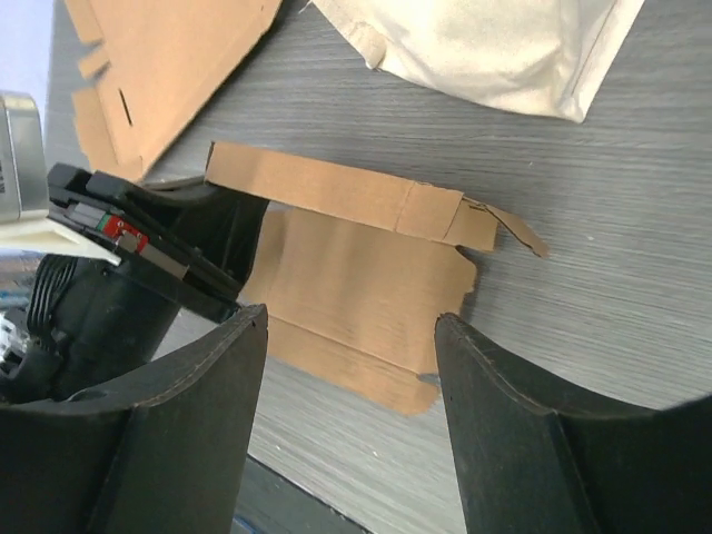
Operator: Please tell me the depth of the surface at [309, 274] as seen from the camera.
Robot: 32.2 cm
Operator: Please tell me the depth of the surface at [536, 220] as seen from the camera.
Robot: 24.6 cm
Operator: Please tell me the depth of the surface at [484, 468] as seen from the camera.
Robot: 9.1 cm
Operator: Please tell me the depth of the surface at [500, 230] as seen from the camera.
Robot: 25.8 cm
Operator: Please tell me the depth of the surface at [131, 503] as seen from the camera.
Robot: 6.5 cm
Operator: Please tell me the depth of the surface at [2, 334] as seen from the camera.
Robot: 19.1 cm
